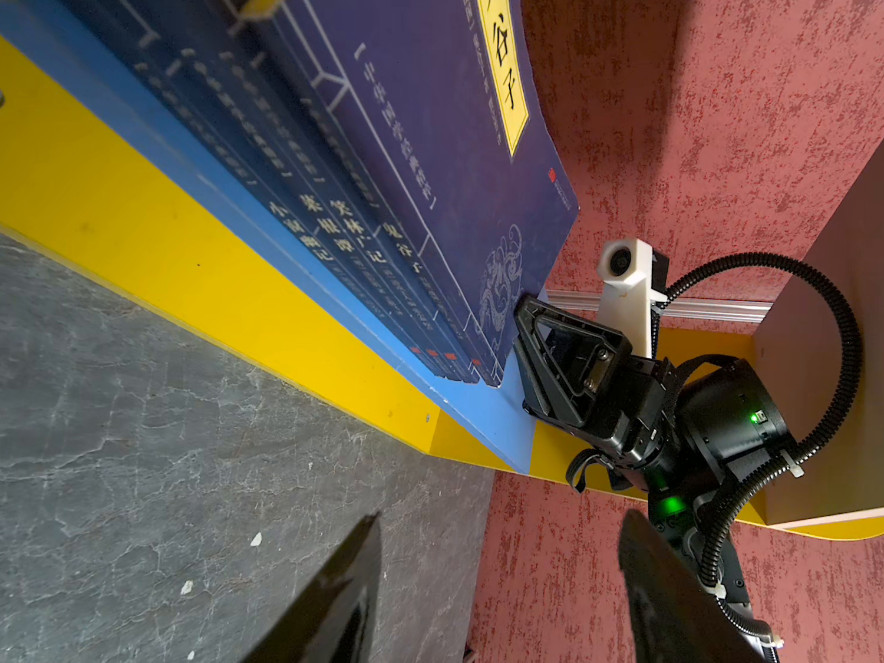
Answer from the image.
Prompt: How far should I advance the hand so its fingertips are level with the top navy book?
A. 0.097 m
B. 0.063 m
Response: B

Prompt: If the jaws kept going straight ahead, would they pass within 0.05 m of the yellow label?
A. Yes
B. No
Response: B

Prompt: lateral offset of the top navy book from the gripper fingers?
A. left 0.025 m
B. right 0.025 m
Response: A

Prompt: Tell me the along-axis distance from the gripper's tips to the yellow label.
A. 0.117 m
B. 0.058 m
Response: A

